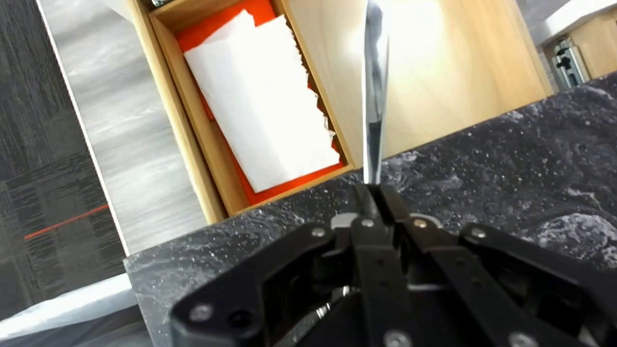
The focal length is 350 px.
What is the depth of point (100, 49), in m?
1.25
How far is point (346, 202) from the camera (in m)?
0.29
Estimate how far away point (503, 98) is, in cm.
42.6
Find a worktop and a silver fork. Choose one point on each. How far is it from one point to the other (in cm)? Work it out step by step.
Worktop: pixel (481, 153), depth ≈ 28.4 cm
Silver fork: pixel (375, 91), depth ≈ 16.5 cm
Difference in the image plane ≈ 10.9 cm
Depth difference = 28.4 - 16.5 = 11.9 cm
Distance = √(difference in the image plane² + depth difference²) = √(10.9² + 11.9²) = 16.1 cm
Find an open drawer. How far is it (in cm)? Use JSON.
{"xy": [473, 81], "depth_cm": 43.2}
